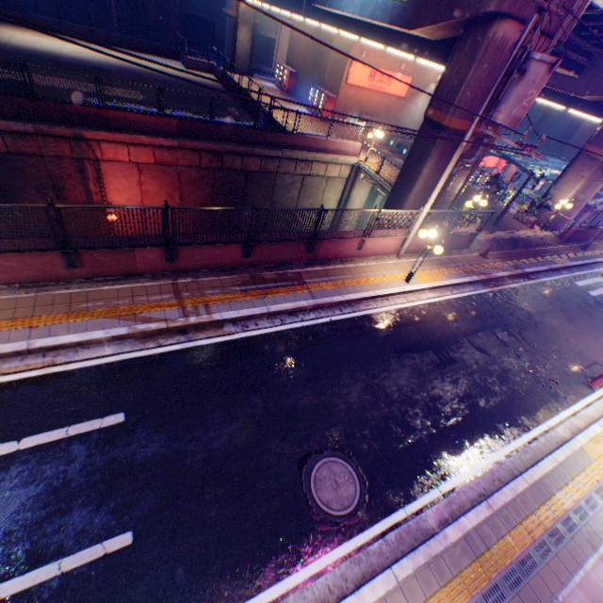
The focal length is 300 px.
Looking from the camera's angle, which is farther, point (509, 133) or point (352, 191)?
point (509, 133)

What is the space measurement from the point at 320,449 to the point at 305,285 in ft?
17.3

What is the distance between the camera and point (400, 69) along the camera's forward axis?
26156 mm

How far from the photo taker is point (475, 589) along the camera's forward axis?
5.32m

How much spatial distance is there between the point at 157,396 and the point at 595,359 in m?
15.4

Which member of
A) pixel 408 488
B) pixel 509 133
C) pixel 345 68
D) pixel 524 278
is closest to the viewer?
pixel 408 488

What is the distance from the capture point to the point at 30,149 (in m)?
13.9

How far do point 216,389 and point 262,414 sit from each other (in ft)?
4.00

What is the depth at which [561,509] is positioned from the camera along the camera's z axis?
6777mm

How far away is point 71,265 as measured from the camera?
7.62 meters

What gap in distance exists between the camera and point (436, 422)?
7863 millimetres

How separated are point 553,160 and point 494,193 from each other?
29288 millimetres

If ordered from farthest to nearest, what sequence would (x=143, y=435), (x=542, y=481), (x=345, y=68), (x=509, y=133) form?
(x=509, y=133), (x=345, y=68), (x=542, y=481), (x=143, y=435)

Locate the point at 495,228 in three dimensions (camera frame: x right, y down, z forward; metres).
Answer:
(11.76, -4.44, 18.31)

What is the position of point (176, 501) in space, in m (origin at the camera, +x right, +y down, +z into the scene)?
(-2.22, 3.56, 5.36)

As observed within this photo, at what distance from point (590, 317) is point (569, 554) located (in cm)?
1208

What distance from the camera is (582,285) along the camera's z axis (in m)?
16.4

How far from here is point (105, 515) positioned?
4.99m

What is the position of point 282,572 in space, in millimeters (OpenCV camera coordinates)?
(-322, 4517, 5027)

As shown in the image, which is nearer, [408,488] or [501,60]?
[408,488]

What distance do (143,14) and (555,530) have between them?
5500 cm

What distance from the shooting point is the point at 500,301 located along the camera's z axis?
13094 millimetres

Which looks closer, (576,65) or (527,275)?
(527,275)
